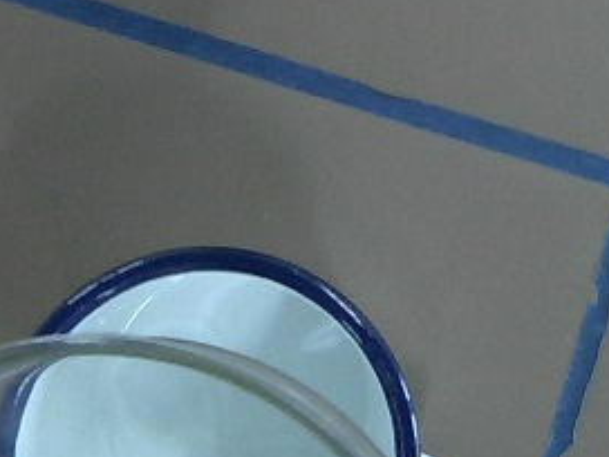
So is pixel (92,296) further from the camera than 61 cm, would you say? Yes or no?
No.
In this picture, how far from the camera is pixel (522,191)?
37.3 cm.
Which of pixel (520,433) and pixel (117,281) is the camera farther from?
Pixel (520,433).
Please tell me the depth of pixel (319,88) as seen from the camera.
37.4 cm.
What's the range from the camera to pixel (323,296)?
28.5 cm.
